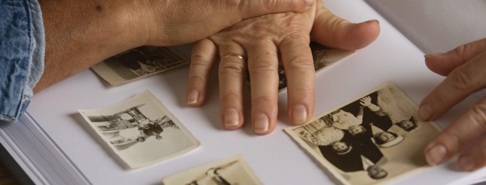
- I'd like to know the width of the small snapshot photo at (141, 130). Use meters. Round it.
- Around 0.06 meters.
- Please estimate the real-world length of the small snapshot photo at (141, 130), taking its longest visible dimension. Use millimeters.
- Around 93 millimeters.
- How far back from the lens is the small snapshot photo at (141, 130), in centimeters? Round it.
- Around 45 centimeters.
